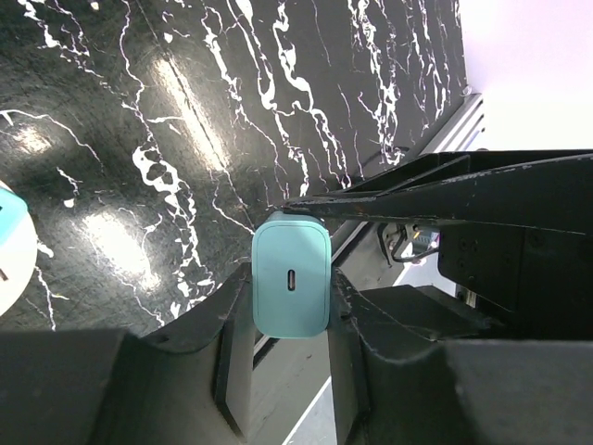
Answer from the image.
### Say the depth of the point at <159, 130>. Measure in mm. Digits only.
268

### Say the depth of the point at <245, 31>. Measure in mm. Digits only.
305

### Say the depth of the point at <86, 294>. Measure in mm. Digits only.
250

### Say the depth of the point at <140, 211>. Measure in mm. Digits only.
267

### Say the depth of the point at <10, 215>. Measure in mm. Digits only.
154

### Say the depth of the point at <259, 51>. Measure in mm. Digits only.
319

